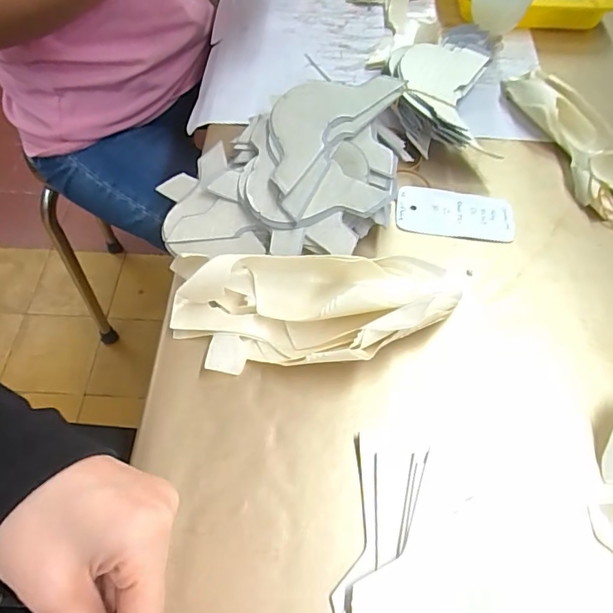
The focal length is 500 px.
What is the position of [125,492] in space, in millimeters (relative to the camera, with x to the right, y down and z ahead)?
(-76, 78, 209)

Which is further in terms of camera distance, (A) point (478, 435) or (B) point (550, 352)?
(B) point (550, 352)

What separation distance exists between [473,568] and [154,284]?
1042mm

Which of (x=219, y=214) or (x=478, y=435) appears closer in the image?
(x=478, y=435)

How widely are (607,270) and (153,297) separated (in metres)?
0.994

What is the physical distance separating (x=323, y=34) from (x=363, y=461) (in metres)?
0.468

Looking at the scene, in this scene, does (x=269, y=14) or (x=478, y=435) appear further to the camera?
(x=269, y=14)

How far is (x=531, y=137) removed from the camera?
48.3 centimetres

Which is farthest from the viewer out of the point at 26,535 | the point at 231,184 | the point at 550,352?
the point at 231,184

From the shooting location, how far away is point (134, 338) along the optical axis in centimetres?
112.7

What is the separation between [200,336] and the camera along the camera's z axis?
1.228ft

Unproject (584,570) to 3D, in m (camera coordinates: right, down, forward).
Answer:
(0.168, 0.160, 0.302)

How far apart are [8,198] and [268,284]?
4.161 ft

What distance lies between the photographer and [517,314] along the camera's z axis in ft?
1.274

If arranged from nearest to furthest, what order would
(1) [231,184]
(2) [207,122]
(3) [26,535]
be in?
(3) [26,535] < (1) [231,184] < (2) [207,122]

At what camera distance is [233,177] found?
423 mm

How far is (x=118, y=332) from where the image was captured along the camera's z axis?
1128 millimetres

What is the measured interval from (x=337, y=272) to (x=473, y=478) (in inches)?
6.57

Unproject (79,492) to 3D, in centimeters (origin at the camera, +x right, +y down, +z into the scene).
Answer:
(-9.2, 7.5, 20.2)

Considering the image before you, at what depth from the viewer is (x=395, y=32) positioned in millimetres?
552

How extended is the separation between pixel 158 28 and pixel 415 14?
29.9 cm

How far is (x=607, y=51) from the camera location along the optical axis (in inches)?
22.85

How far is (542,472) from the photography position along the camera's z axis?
328mm
